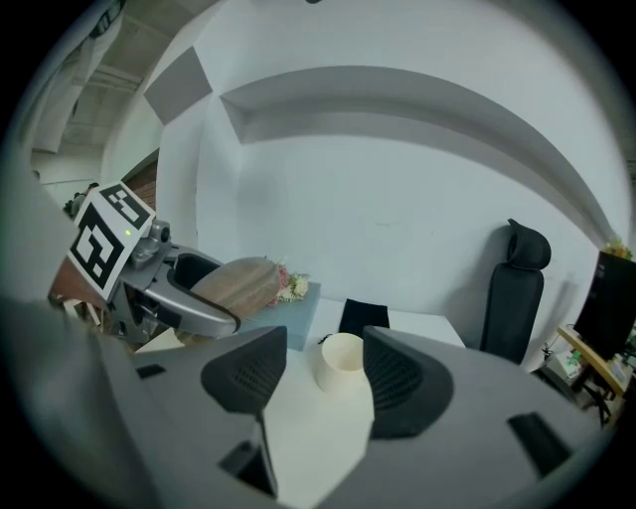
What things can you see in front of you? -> A cup, a table, flowers, a box, a chair, a monitor and another gripper.
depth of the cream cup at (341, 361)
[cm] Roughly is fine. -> 26 cm
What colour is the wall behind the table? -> The wall is white.
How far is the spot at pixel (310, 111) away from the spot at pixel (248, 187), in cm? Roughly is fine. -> 37 cm
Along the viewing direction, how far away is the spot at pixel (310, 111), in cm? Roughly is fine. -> 43 cm
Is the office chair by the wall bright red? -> No, the chair is black.
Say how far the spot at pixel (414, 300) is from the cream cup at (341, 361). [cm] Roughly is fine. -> 41 cm
